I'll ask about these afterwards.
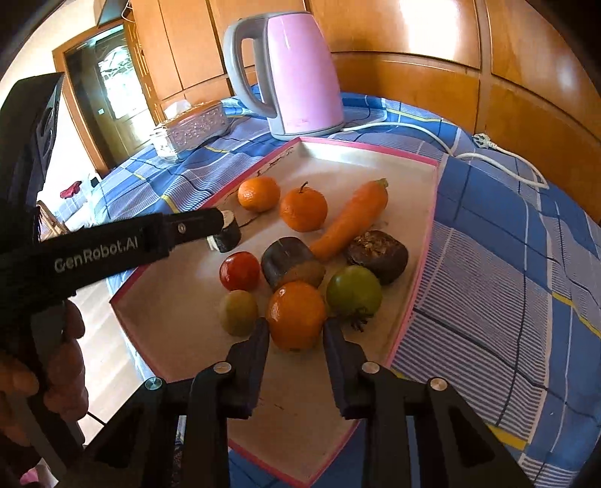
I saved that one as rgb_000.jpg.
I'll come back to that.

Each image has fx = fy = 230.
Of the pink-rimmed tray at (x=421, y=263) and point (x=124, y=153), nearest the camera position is the pink-rimmed tray at (x=421, y=263).
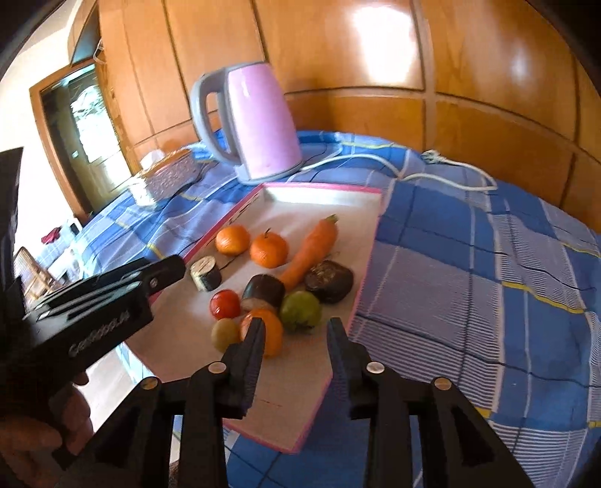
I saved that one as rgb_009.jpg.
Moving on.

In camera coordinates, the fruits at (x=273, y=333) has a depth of 161 mm.
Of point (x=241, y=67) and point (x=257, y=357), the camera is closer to point (x=257, y=357).
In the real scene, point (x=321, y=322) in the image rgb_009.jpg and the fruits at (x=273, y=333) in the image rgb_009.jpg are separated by 45 mm, point to point.
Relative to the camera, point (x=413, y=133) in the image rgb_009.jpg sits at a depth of 393 mm.
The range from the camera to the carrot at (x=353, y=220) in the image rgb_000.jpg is 169 mm.
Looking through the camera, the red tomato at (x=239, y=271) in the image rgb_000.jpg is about 151 mm away.
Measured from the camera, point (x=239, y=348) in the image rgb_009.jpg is 89 mm away.
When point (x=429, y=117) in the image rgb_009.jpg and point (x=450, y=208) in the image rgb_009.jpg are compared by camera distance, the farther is point (x=429, y=117) in the image rgb_009.jpg.
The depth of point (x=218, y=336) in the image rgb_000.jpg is 143 mm.
